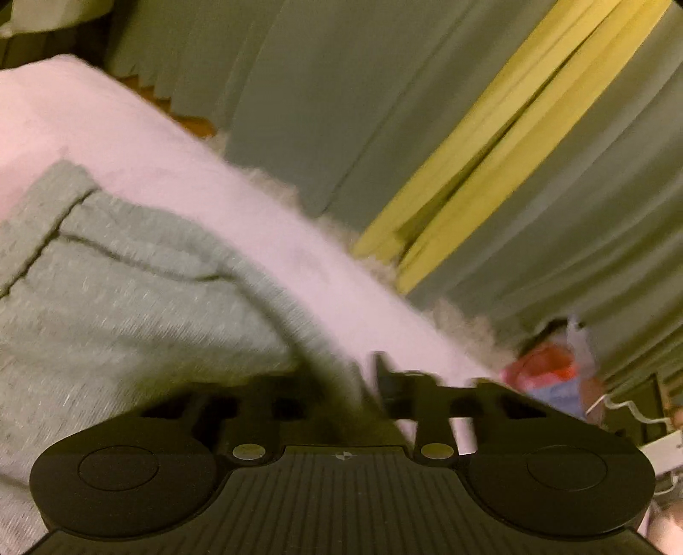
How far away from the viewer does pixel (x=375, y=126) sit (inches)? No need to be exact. 30 inches.
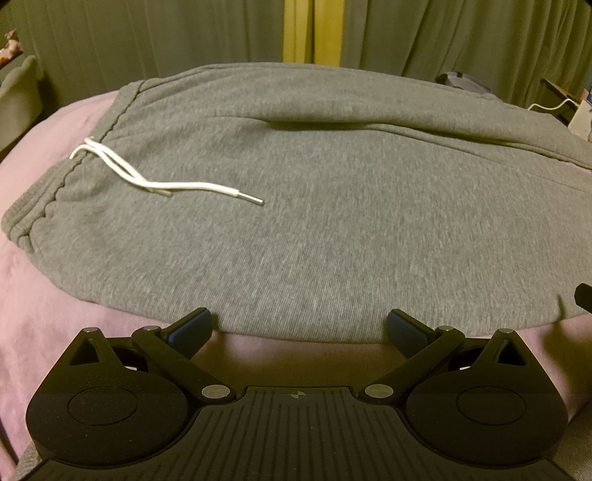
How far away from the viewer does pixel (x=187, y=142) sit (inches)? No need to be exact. 9 inches.
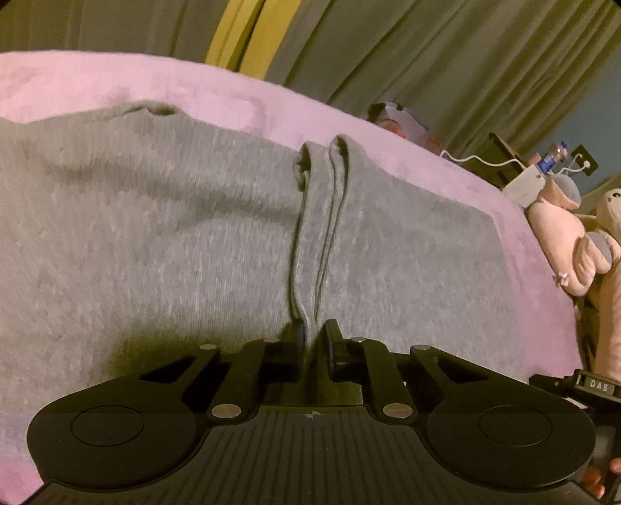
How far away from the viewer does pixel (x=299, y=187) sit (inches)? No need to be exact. 8 inches.
